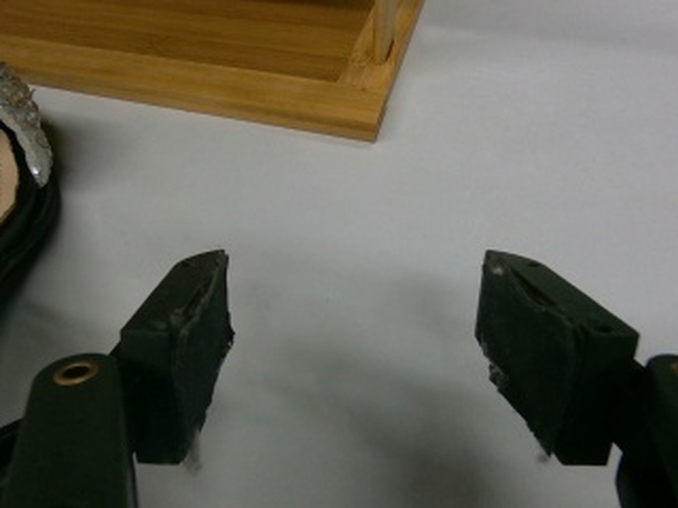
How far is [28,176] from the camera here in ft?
0.499

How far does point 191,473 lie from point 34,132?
0.124 meters

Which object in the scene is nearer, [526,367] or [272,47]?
[526,367]

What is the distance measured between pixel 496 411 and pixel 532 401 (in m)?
0.046

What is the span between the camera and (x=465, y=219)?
6.16 inches

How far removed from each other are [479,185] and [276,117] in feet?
0.265

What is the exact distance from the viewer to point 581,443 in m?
0.073

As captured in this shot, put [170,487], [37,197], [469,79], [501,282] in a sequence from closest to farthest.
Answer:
[501,282] → [170,487] → [37,197] → [469,79]

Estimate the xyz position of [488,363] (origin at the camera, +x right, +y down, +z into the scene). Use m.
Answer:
(0.041, 0.030, 0.130)

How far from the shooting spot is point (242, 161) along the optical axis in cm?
17.3

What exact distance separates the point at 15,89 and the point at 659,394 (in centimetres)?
18.9

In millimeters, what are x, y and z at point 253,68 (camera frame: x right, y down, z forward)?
(-37, -80, 196)

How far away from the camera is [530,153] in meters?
0.172

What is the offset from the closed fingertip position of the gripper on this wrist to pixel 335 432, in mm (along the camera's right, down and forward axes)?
(-4, 40, 8)

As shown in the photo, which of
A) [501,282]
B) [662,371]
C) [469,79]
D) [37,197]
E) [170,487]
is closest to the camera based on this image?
[662,371]

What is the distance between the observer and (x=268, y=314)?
0.455 ft

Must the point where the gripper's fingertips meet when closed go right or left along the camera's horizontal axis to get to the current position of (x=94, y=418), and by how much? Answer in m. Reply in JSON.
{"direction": "left", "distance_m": 0.033}

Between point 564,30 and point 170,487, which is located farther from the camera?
point 564,30

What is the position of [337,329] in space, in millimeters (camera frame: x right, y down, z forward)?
(-1, 22, 136)

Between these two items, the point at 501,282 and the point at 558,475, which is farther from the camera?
the point at 558,475

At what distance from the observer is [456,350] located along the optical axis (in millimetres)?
132

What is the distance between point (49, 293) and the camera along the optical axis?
144mm

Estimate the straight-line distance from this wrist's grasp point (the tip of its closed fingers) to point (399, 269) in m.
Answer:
0.037

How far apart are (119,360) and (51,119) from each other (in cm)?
16.9

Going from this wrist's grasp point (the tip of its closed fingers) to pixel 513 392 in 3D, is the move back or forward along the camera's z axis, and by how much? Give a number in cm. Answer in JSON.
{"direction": "back", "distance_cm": 2.6}

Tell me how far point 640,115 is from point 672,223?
0.051 m

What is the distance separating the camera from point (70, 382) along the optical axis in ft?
0.202
